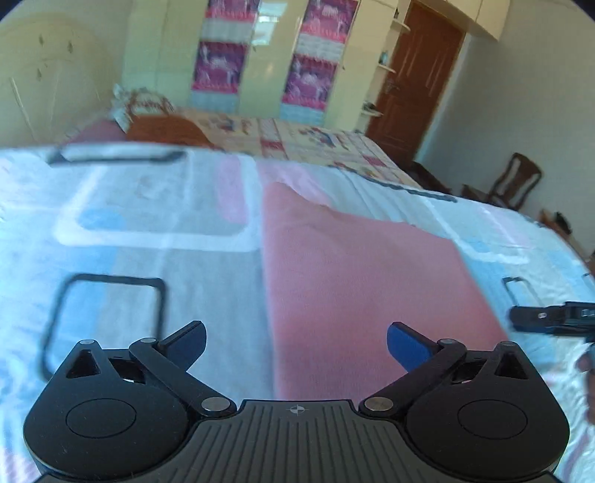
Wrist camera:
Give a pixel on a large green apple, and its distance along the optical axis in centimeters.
I don't see a large green apple.
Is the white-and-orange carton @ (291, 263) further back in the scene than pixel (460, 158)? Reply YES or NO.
I don't see the white-and-orange carton anywhere in the frame.
What's nearer the camera in this picture, the patterned quilt @ (308, 139) or pixel (494, 202)?
The patterned quilt @ (308, 139)
Tell me the distance from the camera to pixel (241, 273).
26 cm
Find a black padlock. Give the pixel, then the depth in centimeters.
I can't tell, because I don't see any black padlock.
What is the true 3D distance from pixel (224, 328) to pixel (395, 37)?
307 cm
